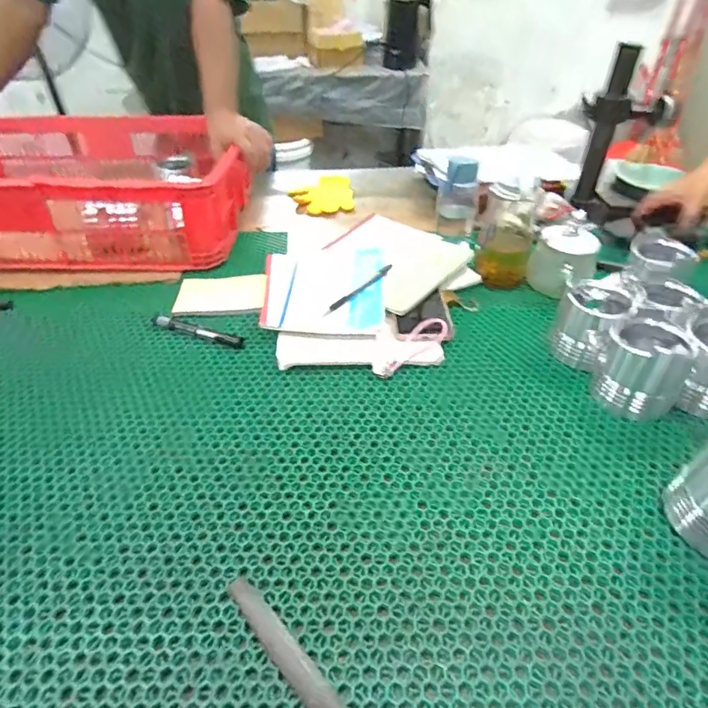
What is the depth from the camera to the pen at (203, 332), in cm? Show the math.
Opposite edges: (152, 318), (244, 344)
Physical size across the line of sight ≈ 13.1 cm
Apparent size = √((244 − 152)² + (344 − 318)²) = 96 px
Focal length ≈ 470 px
Depth = focal length × physical size ÷ apparent size = 470 × 13.1 ÷ 96 = 64.1 cm
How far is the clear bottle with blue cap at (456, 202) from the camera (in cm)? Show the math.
Opposite edges: (464, 156), (451, 237)
Physical size across the line of sight ≈ 13.9 cm
Apparent size = √((464 − 451)² + (237 − 156)²) = 82 px
Depth = focal length × physical size ÷ apparent size = 470 × 13.9 ÷ 82 = 79.7 cm
